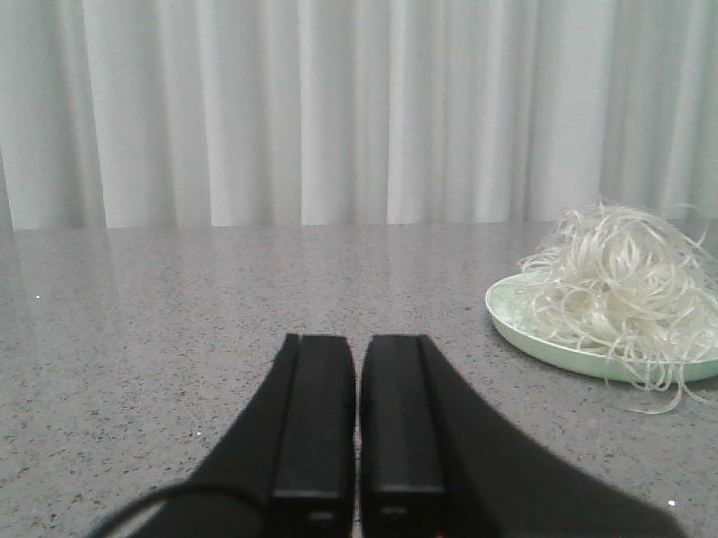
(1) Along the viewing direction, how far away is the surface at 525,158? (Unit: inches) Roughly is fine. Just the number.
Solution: 32
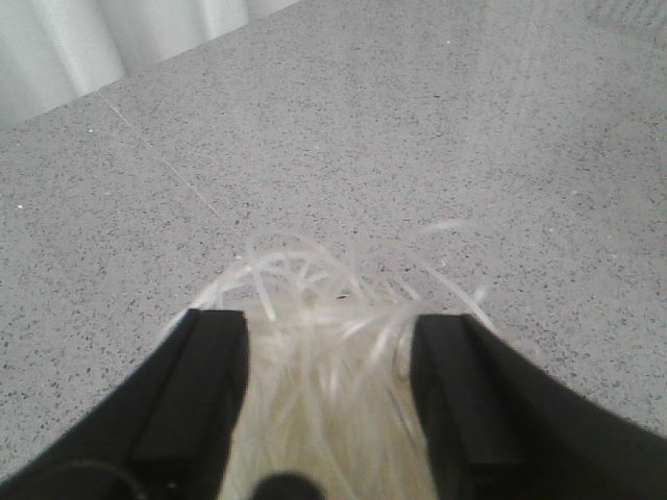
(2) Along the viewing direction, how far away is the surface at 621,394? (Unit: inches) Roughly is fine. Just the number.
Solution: 10
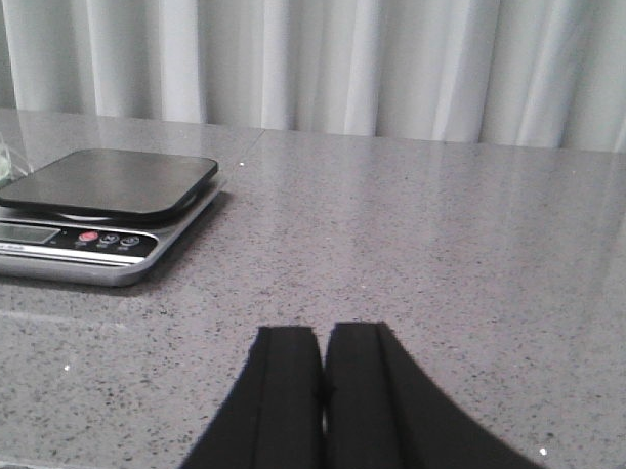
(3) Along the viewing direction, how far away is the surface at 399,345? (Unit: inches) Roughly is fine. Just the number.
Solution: 5
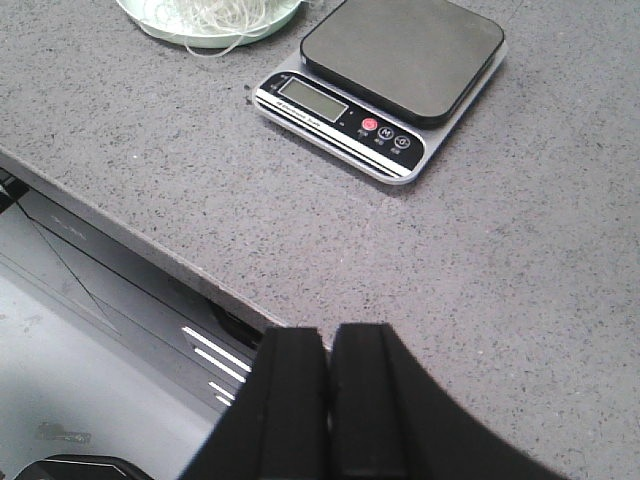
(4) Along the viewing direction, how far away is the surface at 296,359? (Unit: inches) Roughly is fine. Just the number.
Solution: 5
